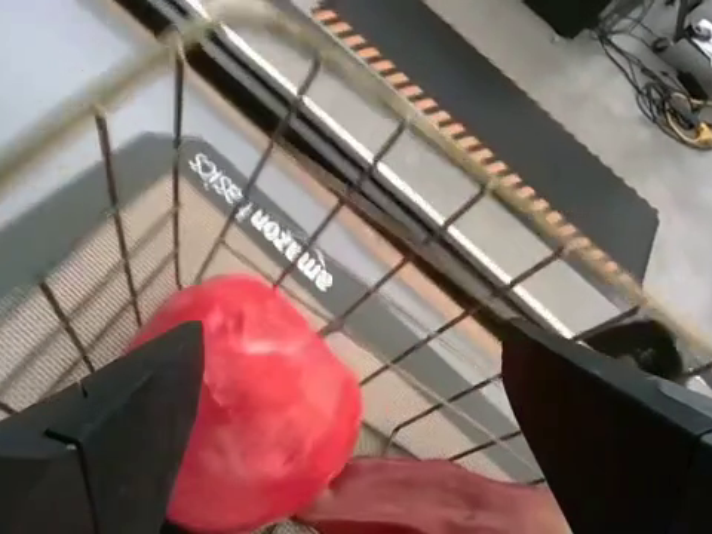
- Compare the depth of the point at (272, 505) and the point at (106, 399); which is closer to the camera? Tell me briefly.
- The point at (106, 399) is nearer the lens.
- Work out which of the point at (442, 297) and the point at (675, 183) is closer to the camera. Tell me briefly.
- The point at (442, 297) is closest.
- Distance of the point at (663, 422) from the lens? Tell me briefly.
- 67 mm from the camera.
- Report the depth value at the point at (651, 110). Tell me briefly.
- Depth: 2531 mm.
